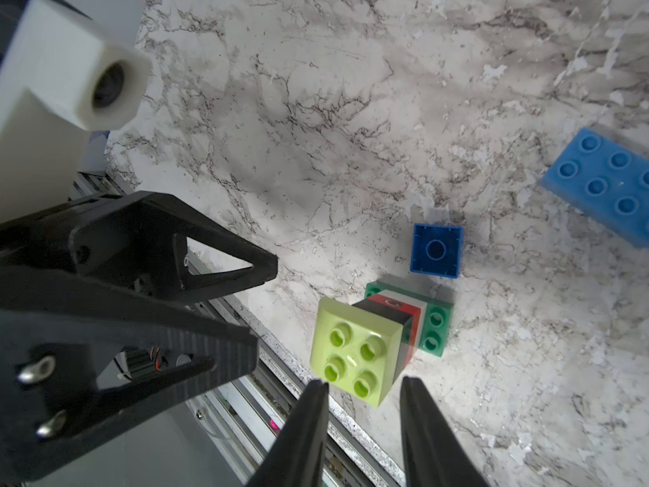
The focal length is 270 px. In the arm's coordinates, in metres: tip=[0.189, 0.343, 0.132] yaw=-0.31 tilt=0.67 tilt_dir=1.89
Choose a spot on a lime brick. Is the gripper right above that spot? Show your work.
Lime brick: at (358, 350)
Going straight down, the gripper lands at: (388, 365)
Gap right in the picture ≈ -0.012 m
Gap up in the picture ≈ 0.007 m
Picture right, in the arm's axes = (cos(yaw), sin(yaw)) = (cos(-0.31), sin(-0.31)) = (0.952, -0.305)
Picture up, in the arm's axes = (-sin(yaw), cos(yaw)) = (0.305, 0.952)
Move = gap right × picture right + gap up × picture up = -0.012 × (0.952, -0.305) + 0.007 × (0.305, 0.952) = (-0.009, 0.010) m
Target = tip + move = (0.189, 0.343) + (-0.009, 0.010) = (0.180, 0.353) m
Length of the move = √((-0.009)² + 0.010²) = 0.013 m
Lined up (within 0.02 m)? 0.013 < 0.02, so yes
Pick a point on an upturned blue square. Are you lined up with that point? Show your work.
Upturned blue square: at (437, 251)
Going straight down, the gripper lands at: (388, 365)
Gap right in the picture ≈ 0.012 m
Gap up in the picture ≈ 0.051 m
Picture right, in the arm's axes = (cos(yaw), sin(yaw)) = (cos(-0.31), sin(-0.31)) = (0.952, -0.305)
Picture up, in the arm's axes = (-sin(yaw), cos(yaw)) = (0.305, 0.952)
Move = gap right × picture right + gap up × picture up = 0.012 × (0.952, -0.305) + 0.051 × (0.305, 0.952) = (0.027, 0.045) m
Target = tip + move = (0.189, 0.343) + (0.027, 0.045) = (0.216, 0.388) m
Length of the move = √(0.027² + 0.045²) = 0.052 m
Lined up (within 0.02 m)? 0.052 ≥ 0.02, so no
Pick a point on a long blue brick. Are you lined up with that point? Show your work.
Long blue brick: at (624, 188)
Going straight down, the gripper lands at: (388, 365)
Gap right in the picture ≈ 0.109 m
Gap up in the picture ≈ 0.081 m
Picture right, in the arm's axes = (cos(yaw), sin(yaw)) = (cos(-0.31), sin(-0.31)) = (0.952, -0.305)
Picture up, in the arm's axes = (-sin(yaw), cos(yaw)) = (0.305, 0.952)
Move = gap right × picture right + gap up × picture up = 0.109 × (0.952, -0.305) + 0.081 × (0.305, 0.952) = (0.128, 0.044) m
Target = tip + move = (0.189, 0.343) + (0.128, 0.044) = (0.317, 0.387) m
Length of the move = √(0.128² + 0.044²) = 0.135 m
Lined up (within 0.02 m)? 0.135 ≥ 0.02, so no
